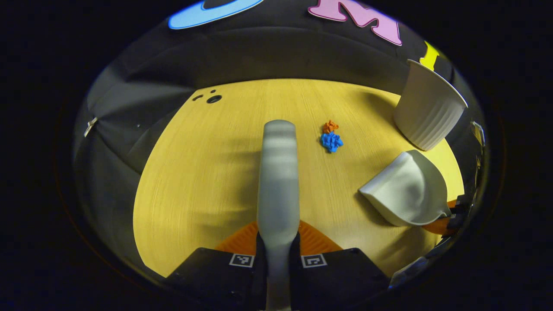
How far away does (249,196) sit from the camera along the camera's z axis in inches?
8.01

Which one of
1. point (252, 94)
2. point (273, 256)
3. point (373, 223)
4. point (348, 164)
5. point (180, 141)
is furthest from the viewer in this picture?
point (252, 94)

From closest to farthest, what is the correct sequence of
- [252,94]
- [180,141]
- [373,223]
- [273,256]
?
[273,256], [373,223], [180,141], [252,94]

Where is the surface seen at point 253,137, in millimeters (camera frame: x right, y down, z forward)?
(-45, -48, 271)

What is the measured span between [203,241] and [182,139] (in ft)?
0.87

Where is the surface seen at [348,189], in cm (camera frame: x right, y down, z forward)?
(11.9, 5.8, 20.1)

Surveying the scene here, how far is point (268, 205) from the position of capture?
0.11 m

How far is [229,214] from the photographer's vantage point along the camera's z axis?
0.613 ft

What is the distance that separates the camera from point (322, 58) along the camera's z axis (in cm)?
31.5

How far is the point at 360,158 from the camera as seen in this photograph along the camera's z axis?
23.2 centimetres

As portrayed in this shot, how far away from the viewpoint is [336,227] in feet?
0.55

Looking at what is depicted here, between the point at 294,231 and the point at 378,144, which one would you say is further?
the point at 378,144

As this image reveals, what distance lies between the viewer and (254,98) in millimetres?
355

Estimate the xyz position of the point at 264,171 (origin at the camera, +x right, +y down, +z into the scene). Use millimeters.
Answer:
(-11, 14, 127)

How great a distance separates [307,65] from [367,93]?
0.25 metres

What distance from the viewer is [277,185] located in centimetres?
11.8

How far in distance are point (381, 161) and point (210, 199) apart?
1.085 ft

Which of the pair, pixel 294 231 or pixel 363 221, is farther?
pixel 363 221

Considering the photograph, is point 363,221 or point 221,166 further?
point 221,166

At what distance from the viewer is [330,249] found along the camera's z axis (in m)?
0.08

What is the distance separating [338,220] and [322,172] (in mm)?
94

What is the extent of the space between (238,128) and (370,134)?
30.6 cm

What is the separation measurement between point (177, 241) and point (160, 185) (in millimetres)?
138
